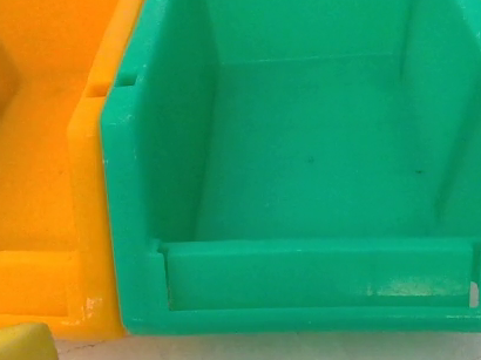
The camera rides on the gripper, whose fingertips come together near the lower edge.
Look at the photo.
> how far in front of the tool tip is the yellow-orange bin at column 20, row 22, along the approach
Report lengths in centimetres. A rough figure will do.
19
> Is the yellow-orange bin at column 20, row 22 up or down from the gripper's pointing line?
up
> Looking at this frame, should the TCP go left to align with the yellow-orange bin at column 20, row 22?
Yep.
